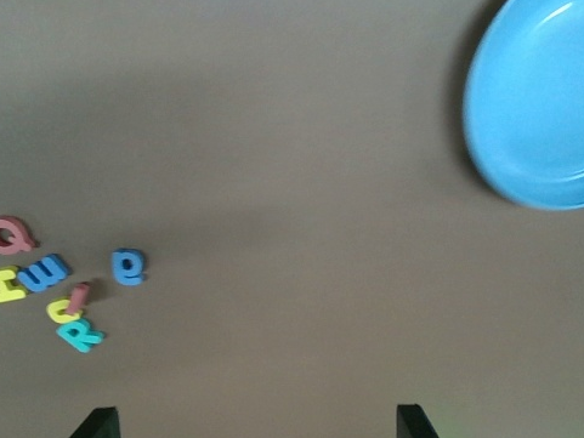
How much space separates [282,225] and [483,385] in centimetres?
29.5

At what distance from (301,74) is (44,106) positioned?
0.633 ft

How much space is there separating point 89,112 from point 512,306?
0.420m

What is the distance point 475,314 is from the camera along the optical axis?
1.509 ft

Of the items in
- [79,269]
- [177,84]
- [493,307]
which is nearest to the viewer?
[177,84]

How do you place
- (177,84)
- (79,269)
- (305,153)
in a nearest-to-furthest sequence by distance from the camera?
(177,84), (305,153), (79,269)

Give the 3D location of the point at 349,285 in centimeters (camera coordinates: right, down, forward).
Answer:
(5.3, 6.2, 43.5)

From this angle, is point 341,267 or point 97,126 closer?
point 97,126

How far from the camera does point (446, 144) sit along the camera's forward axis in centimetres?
38.7

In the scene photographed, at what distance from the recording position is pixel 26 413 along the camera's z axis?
1.531ft

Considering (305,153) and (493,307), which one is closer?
(305,153)

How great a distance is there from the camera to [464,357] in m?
0.481

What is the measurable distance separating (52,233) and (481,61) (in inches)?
14.28

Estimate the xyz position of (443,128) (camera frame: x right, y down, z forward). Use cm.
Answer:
(12.2, -7.3, 38.1)

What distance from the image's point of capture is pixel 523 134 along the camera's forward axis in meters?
0.383

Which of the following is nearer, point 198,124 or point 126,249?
point 198,124

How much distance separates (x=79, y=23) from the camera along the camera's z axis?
0.332 m

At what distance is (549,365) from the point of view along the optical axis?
496 mm

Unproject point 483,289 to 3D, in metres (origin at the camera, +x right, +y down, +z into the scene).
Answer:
(0.184, 0.068, 0.449)

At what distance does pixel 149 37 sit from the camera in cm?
33.9

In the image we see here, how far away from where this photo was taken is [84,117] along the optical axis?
35.6 centimetres

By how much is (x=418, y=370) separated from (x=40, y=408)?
1.281ft

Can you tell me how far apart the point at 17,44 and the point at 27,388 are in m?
0.323
